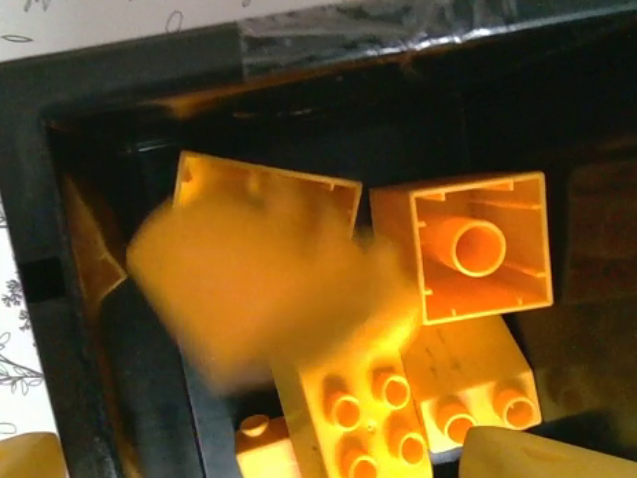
So, are my fingers currently left of the black container seen at 24,202? Yes or no?
No.
From the camera's viewpoint, does the black container seen at 24,202 sit closer or farther than the blurred orange-yellow lego seen at 254,271?
Closer.
In the wrist camera image, does the black container seen at 24,202 need to be moved right or left to be at the blurred orange-yellow lego seen at 254,271?
Right.
